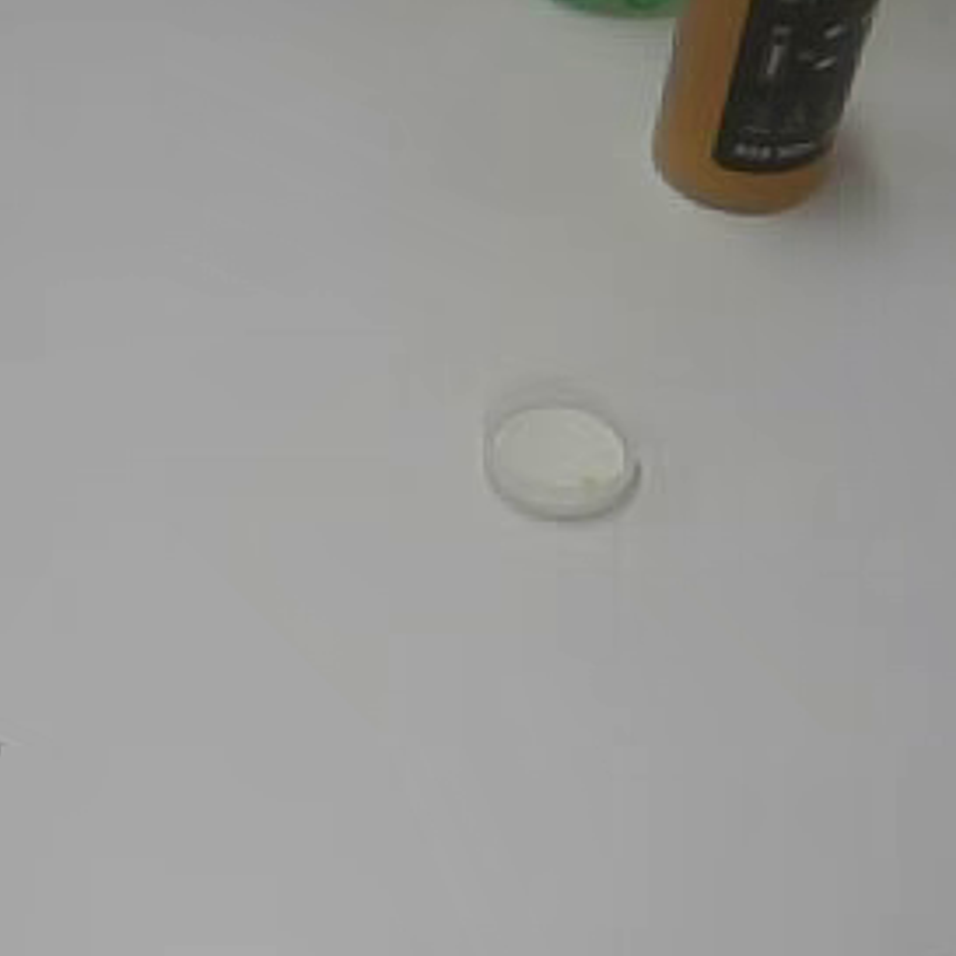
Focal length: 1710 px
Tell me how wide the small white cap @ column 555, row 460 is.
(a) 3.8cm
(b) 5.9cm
a
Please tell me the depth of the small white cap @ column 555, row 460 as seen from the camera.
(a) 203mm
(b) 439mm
b
